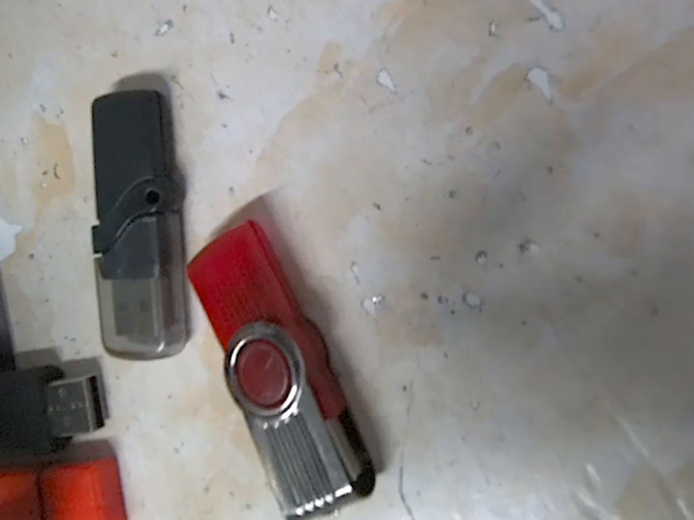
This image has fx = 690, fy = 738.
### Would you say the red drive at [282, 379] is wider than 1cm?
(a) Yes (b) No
a

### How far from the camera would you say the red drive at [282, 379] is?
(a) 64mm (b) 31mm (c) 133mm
c

